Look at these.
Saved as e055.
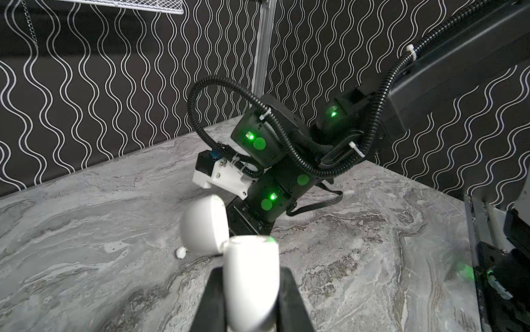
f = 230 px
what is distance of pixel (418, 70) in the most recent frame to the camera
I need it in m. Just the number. 0.233
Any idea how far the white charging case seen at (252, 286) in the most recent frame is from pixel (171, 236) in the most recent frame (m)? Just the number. 0.354
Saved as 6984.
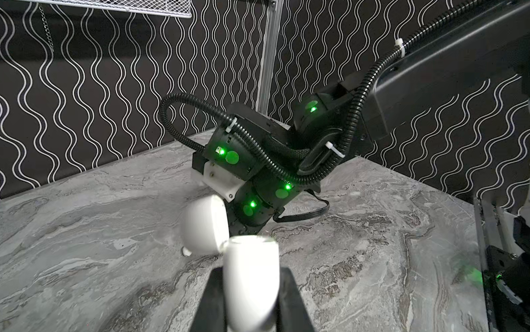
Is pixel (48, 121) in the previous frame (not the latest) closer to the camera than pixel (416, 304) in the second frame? no
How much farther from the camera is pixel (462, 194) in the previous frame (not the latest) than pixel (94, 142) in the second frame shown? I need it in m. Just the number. 0.157
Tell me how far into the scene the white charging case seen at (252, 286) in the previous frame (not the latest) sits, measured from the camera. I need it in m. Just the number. 0.074
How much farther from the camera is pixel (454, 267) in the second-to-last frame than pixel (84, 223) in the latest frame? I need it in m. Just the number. 0.058
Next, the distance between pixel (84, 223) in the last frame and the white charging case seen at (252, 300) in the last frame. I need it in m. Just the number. 0.436
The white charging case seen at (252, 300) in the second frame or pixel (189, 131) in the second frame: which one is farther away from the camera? pixel (189, 131) in the second frame
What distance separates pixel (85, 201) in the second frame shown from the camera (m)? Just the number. 0.414
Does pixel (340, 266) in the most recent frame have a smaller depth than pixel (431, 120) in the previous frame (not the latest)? yes
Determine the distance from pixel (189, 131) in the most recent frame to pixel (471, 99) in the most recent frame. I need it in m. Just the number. 0.772
